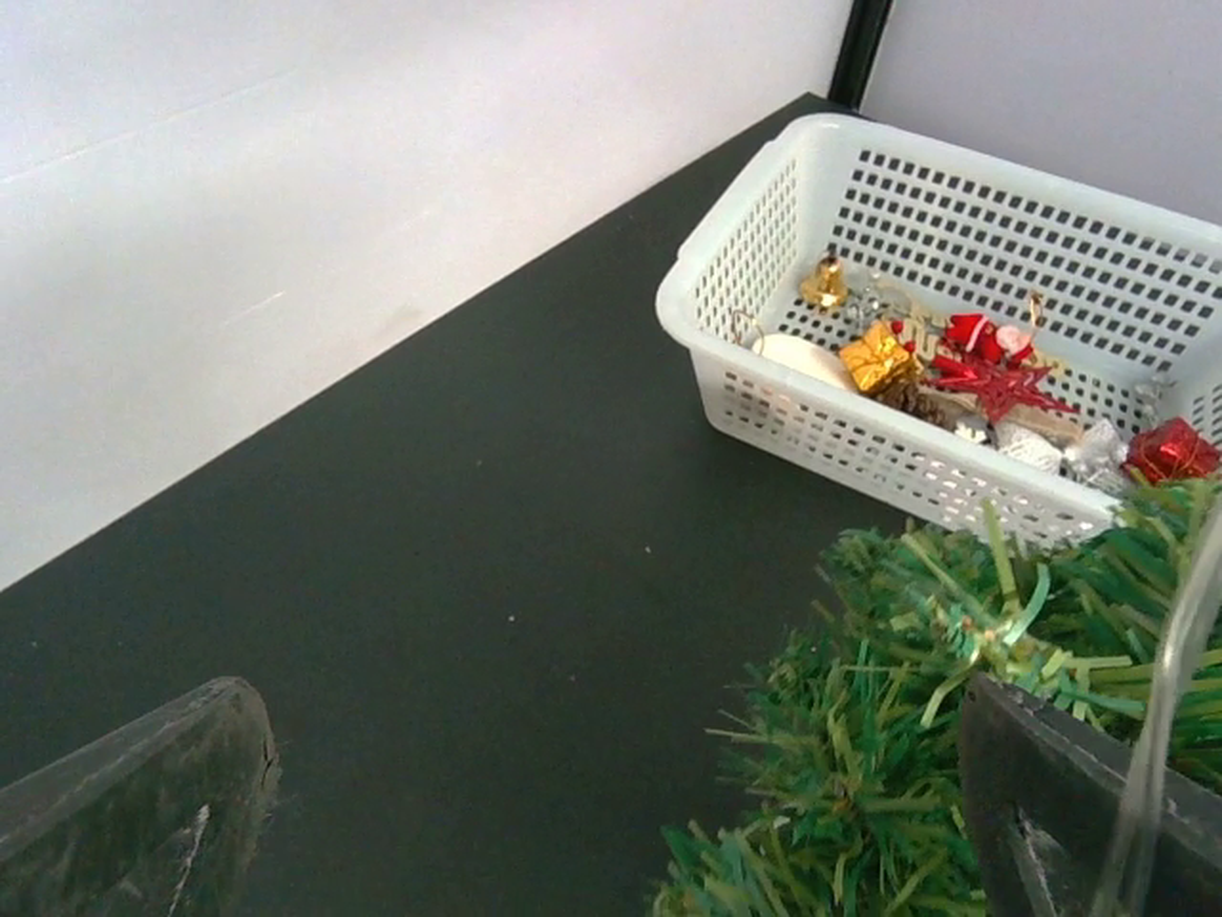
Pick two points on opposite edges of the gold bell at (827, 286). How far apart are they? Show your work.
Actual size ≈ 3.4 cm
Opposite edges: (811, 305), (843, 269)
Size in pixels = √((843 - 811)² + (305 - 269)²) = 48 px
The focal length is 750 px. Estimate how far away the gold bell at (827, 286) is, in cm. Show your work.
Distance = focal length × actual size / size in pixels = 750 × 3.4 / 48 = 53.1 cm
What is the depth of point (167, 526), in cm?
42.3
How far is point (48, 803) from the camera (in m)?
0.06
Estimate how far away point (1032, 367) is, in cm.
49.9
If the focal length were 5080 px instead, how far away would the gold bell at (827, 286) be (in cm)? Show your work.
Distance = focal length × actual size / size in pixels = 5080 × 3.4 / 48 = 359.8 cm
